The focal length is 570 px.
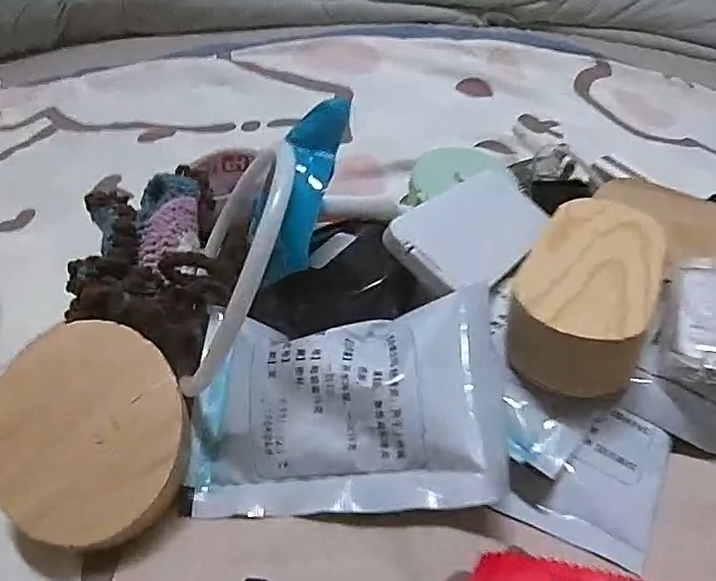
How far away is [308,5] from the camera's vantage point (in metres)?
0.623

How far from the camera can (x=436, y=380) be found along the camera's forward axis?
0.493ft

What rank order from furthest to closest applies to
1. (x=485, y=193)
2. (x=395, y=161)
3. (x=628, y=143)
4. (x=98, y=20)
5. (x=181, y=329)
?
(x=98, y=20)
(x=628, y=143)
(x=395, y=161)
(x=485, y=193)
(x=181, y=329)

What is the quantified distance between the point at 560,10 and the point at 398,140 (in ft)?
1.592

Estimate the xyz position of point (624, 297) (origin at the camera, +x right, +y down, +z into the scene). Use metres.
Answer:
(0.078, 0.000, 0.157)

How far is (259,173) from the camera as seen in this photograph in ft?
0.608

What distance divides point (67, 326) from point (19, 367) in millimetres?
20

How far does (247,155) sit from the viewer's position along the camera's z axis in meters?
0.269

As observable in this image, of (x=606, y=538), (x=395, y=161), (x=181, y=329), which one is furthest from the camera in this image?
(x=395, y=161)

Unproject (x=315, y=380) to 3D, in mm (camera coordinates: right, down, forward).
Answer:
(-12, 24, 157)

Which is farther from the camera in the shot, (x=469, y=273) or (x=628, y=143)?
(x=628, y=143)

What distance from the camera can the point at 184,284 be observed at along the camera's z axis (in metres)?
0.188

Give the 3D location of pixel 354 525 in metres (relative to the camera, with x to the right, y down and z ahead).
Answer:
(-0.002, 0.062, 0.143)

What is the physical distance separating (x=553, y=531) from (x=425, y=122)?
0.264 meters

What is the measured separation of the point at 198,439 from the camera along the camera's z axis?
0.541 feet

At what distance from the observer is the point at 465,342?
0.519 feet

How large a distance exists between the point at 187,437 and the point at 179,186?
0.116m

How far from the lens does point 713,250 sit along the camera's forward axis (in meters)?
0.196

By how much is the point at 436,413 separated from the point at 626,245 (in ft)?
0.302

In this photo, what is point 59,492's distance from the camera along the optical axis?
137mm

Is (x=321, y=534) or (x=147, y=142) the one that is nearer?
(x=321, y=534)

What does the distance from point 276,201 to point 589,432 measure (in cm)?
11.0

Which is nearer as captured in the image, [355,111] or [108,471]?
[108,471]
